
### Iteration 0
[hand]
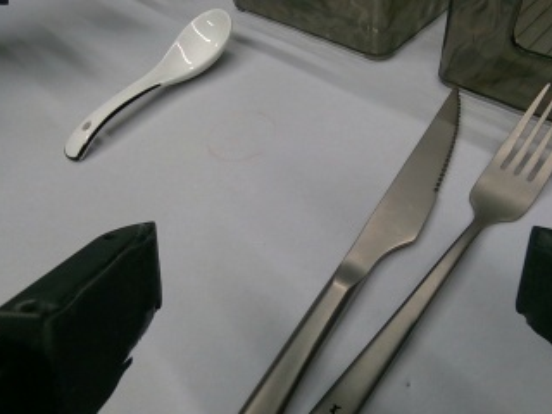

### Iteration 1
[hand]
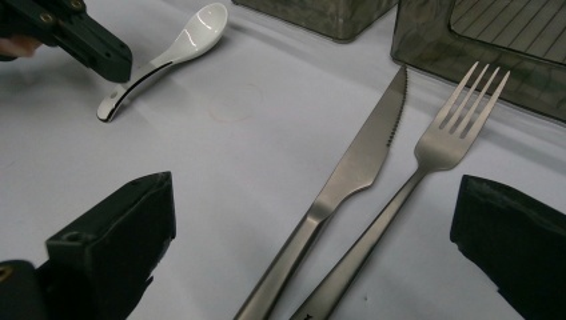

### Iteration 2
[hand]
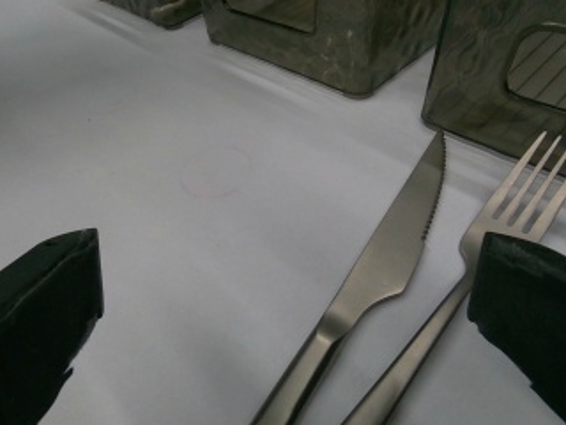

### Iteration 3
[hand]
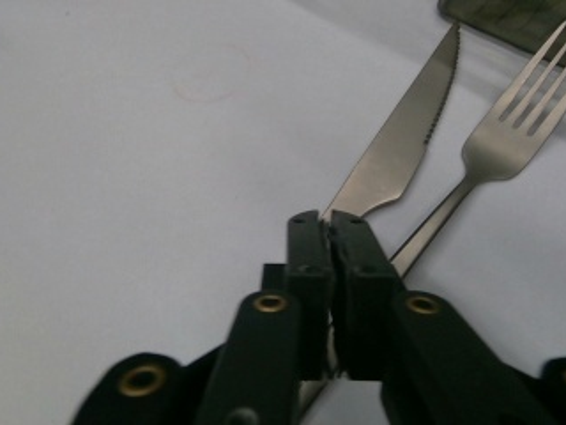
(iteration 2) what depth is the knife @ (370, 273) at 15.4 centimeters.
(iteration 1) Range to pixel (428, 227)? 13.2 centimeters.
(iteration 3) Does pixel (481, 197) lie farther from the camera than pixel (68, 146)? Nope.
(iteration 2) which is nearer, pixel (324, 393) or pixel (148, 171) Pixel (324, 393).
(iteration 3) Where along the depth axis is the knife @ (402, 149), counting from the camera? 15.0 centimeters.
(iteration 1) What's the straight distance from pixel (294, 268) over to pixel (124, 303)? 7.9 centimeters.
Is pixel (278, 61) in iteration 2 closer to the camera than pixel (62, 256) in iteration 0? Nope.
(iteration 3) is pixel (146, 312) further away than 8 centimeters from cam Yep.
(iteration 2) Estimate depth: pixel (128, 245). 17.3 centimeters.
